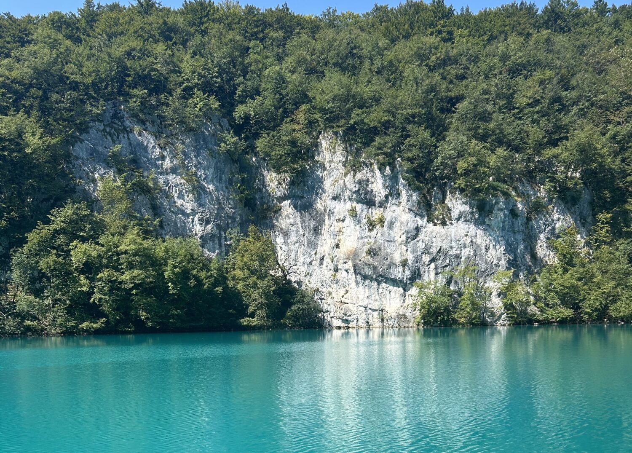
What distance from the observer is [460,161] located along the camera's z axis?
56094 mm

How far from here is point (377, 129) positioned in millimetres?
62531

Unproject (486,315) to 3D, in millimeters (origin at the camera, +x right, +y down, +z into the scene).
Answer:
(16203, 8492, 53531)

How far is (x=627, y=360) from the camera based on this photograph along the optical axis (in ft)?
95.6

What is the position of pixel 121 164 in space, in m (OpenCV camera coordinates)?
(-20.58, -6.52, 59.72)

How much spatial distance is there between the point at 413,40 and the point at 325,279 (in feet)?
116

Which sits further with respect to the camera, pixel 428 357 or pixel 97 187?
pixel 97 187

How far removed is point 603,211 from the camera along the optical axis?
56875 mm

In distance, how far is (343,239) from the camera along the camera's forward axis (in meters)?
59.7

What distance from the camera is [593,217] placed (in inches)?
2260

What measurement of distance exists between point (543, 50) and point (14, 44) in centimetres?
6197

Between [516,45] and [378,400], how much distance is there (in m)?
56.3

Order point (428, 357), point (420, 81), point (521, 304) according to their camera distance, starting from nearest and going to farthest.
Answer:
point (428, 357), point (521, 304), point (420, 81)

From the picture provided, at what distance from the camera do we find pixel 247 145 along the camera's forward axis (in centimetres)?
6650

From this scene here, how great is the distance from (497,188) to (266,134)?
85.9ft

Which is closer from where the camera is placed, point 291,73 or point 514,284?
point 514,284

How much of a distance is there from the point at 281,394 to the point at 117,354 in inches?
657

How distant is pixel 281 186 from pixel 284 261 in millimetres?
8842

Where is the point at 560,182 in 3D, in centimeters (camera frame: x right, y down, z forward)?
(2480, -449, 5719)

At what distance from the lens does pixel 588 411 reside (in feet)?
64.4

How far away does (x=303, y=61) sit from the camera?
70.6 metres

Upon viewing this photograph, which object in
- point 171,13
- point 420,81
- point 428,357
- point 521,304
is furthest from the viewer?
point 171,13

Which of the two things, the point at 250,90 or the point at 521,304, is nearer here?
the point at 521,304
